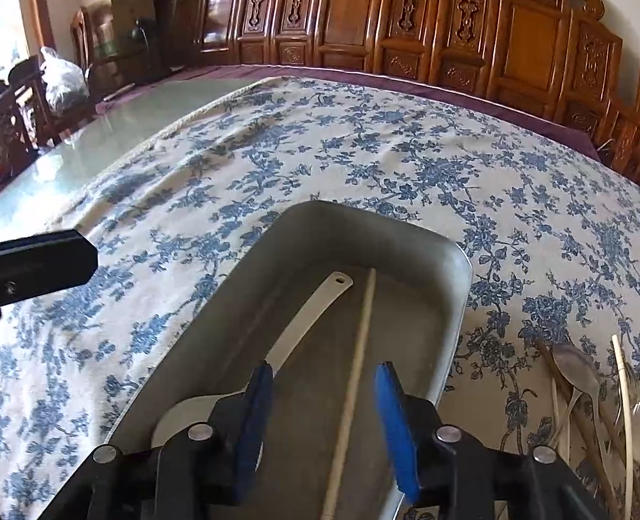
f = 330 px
how far the white spoon located at (310,309) from the grey metal tray located at (453,272)
[cm]
Answer:
Approx. 9.1 centimeters
Find the distance between point (501,141) and the camera. [cm]
Answer:
Approx. 43.3 centimeters
How much distance separates the camera from the grey metal tray located at (453,272), in cm?
Answer:
Approx. 19.0 centimeters
How far does the camera sit from point (552,256), in cm?
Answer:
Approx. 25.5 centimeters
